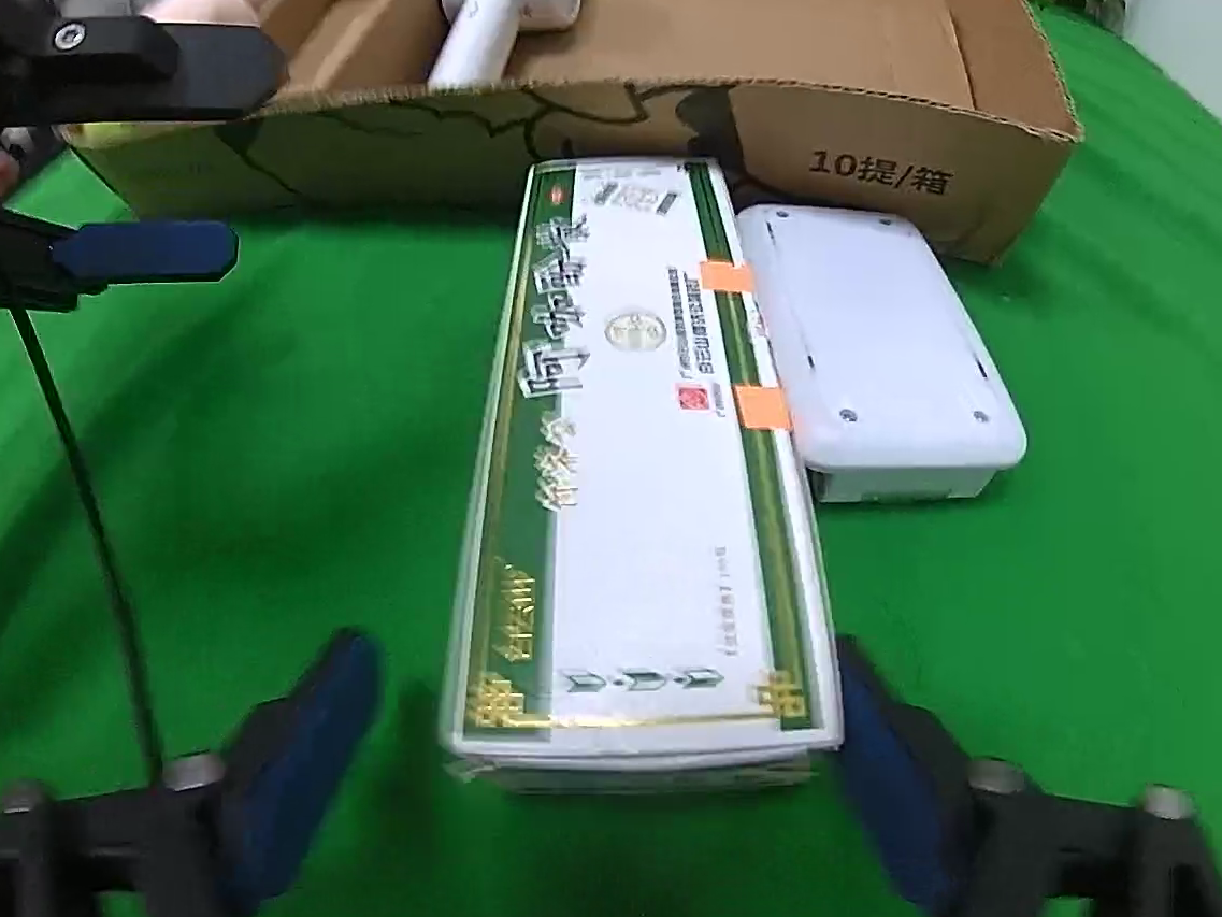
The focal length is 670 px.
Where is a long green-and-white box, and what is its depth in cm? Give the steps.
Position in the image: (642, 455)
Endpoints: (473, 475), (804, 469)
Size in pixels = sqrt((804 - 473)**2 + (475 - 469)**2) = 331 px
Physical size ~ 6.2 cm
Depth = focal length * physical size / size in pixels = 670 * 6.2 / 331 = 12.5 cm
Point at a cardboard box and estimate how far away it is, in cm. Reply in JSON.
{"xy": [889, 165], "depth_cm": 16.2}
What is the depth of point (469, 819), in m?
0.127
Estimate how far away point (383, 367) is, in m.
0.205
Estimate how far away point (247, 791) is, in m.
0.072
